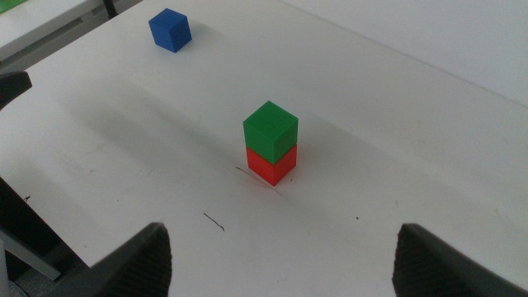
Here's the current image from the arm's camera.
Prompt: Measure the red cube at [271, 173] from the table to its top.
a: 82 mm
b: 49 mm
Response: b

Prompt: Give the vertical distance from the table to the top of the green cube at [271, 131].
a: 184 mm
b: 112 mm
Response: b

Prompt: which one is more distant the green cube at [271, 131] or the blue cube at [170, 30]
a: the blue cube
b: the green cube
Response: a

